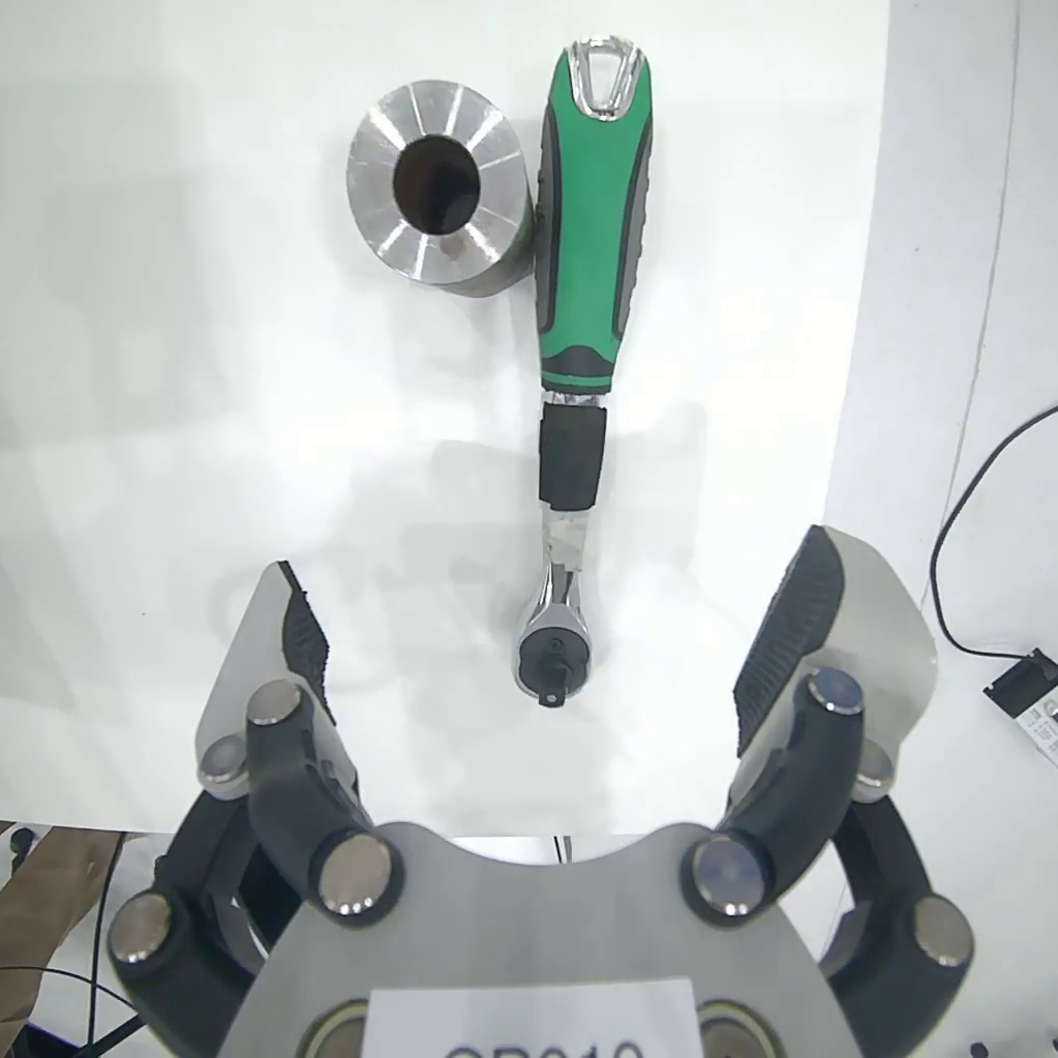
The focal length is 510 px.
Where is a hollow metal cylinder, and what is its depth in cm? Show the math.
Location: (435, 169)
Opposite edges: (439, 81), (439, 286)
Apparent size = 286 - 81 = 205 px
Real size ≈ 4.2 cm
Depth = focal length × real size / apparent size = 510 × 4.2 / 205 = 10.4 cm
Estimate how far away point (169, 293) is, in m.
0.16
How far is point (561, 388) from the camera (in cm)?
15.5
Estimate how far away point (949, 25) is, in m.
0.58
